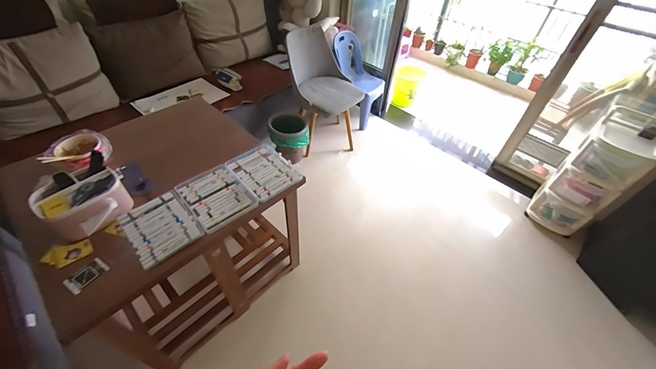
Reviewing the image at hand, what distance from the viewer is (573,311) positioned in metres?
1.632

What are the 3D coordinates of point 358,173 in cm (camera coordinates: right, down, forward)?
(25.8, -9.0, 239.8)

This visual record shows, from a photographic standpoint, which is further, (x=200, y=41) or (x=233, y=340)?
(x=200, y=41)

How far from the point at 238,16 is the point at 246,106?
0.790 m

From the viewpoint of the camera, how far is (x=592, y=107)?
199.8 cm

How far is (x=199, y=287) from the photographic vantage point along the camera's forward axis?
130.9 centimetres

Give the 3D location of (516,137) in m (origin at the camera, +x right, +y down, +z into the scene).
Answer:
(1.293, -0.325, 1.954)

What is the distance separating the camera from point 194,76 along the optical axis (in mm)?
2168

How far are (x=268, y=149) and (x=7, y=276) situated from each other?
105.7 cm

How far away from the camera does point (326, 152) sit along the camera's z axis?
224.6cm

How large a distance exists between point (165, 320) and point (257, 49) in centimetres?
222.1

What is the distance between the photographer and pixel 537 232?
6.019 feet

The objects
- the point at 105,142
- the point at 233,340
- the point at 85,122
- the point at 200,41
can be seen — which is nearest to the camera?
the point at 105,142

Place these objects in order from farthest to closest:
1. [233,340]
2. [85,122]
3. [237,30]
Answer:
[237,30]
[85,122]
[233,340]

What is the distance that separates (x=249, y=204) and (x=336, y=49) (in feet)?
5.881

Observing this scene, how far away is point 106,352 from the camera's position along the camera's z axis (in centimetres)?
114.6

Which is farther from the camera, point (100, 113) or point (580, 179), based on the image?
point (100, 113)

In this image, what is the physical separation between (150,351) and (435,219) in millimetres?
1807

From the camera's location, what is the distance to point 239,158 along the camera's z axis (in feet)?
3.656

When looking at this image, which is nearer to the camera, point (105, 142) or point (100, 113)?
point (105, 142)

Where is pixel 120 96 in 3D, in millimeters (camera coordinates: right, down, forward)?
(-1352, -570, 1851)

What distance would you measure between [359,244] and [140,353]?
1.181 metres

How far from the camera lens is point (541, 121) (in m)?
2.264
